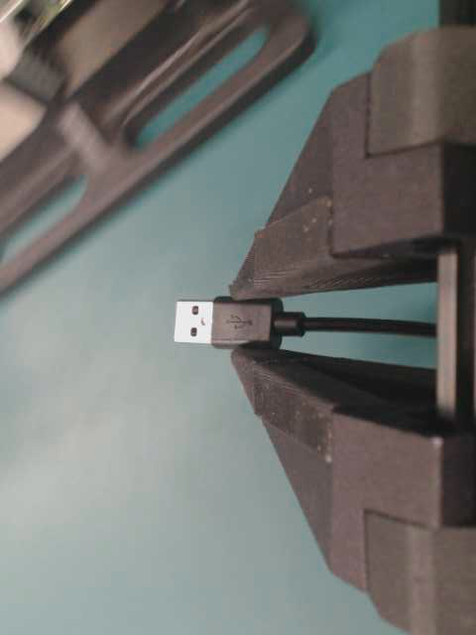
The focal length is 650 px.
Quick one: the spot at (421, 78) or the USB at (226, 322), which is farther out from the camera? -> USB at (226, 322)
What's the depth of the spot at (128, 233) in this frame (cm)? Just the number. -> 25.6
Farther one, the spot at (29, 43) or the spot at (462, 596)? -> spot at (29, 43)
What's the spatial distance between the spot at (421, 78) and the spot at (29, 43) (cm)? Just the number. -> 20.2
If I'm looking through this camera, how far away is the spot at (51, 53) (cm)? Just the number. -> 23.3
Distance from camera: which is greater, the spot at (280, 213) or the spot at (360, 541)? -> spot at (280, 213)
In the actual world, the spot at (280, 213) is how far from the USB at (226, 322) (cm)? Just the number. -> 6.0
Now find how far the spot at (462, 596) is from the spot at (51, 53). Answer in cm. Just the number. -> 22.8
